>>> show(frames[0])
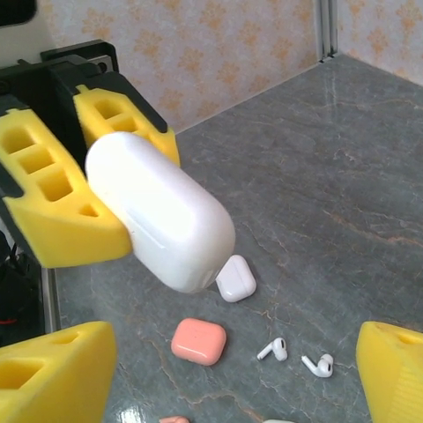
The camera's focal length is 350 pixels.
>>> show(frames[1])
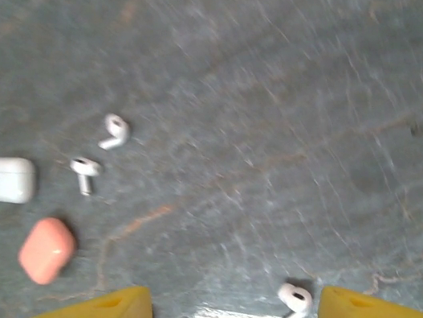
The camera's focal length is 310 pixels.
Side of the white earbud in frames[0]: right.
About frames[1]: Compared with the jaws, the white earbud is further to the left in the image.
